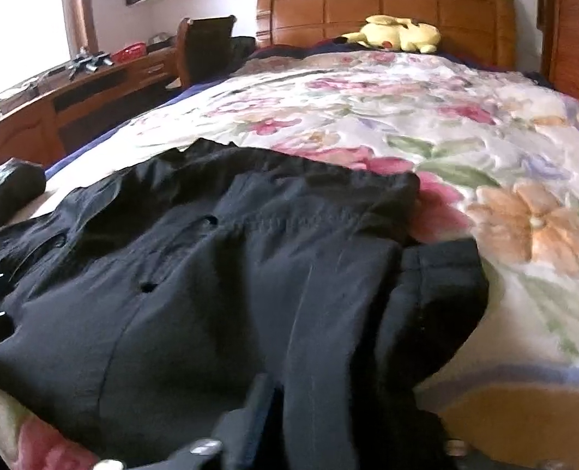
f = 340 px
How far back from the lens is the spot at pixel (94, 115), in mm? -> 1418 millimetres
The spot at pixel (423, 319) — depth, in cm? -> 10.1 centimetres
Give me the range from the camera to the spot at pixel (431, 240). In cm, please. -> 24.8 centimetres
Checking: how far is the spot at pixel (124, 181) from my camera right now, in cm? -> 31.7 centimetres
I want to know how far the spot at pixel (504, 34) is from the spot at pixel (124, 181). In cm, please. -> 189.8 centimetres
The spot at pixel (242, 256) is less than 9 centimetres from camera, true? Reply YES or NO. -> NO
